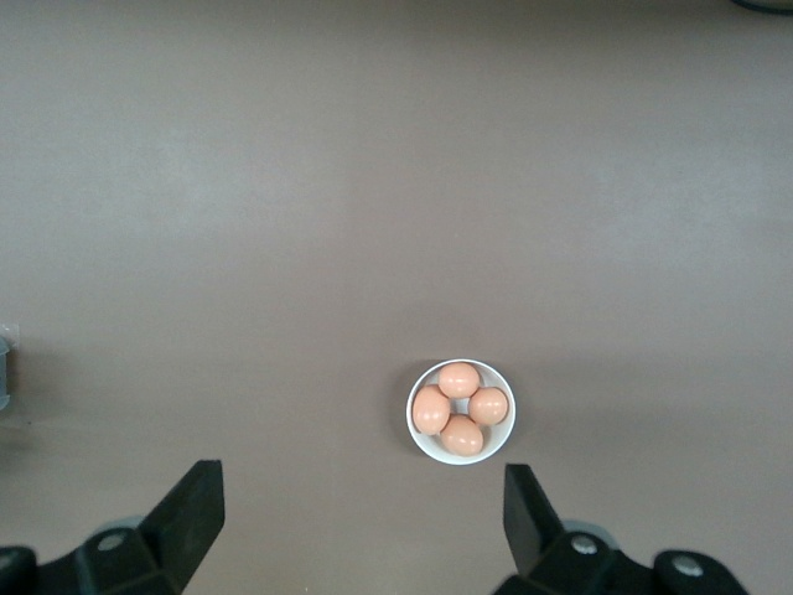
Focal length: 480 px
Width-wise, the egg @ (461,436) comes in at 4.3 cm.
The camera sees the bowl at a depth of 53.0 cm.
